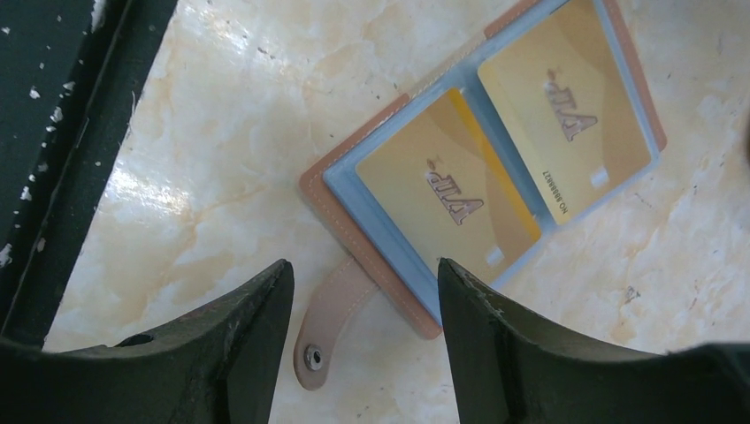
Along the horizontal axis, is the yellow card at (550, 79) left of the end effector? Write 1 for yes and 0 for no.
0
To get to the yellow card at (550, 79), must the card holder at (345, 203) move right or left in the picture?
Right
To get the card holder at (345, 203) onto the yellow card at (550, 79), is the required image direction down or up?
Up
